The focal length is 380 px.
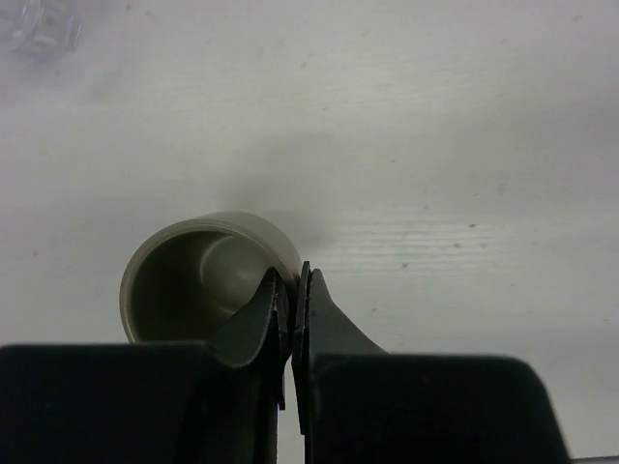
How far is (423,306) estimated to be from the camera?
9.84 inches

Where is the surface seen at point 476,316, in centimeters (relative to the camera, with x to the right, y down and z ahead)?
(10.8, 5.5, 25.2)

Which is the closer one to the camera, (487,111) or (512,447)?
(512,447)

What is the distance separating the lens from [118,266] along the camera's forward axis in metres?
0.239

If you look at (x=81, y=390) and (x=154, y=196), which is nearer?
(x=81, y=390)

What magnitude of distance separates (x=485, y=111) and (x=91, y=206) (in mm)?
247

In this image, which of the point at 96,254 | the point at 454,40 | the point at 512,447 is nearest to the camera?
the point at 512,447

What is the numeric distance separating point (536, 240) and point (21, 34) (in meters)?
0.331

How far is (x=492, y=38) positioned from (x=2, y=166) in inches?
11.83

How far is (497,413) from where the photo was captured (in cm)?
3.7

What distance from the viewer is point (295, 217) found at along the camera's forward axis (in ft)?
0.772

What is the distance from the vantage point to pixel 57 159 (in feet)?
0.735

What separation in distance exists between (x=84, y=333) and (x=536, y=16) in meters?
0.341

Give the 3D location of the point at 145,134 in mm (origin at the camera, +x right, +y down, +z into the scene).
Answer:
(-101, -60, 223)

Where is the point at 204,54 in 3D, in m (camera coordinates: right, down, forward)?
(-0.064, -0.103, 0.215)

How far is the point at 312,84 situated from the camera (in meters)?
0.219

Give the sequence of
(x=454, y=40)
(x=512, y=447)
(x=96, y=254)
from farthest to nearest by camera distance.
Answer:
(x=96, y=254) → (x=454, y=40) → (x=512, y=447)

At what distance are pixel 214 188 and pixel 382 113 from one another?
11.1cm

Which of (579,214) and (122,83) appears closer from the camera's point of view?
(122,83)

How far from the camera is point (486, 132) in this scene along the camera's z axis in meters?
0.228

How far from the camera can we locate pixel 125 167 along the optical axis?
0.742ft

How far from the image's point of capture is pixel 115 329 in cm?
24.8

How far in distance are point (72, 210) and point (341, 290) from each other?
176mm
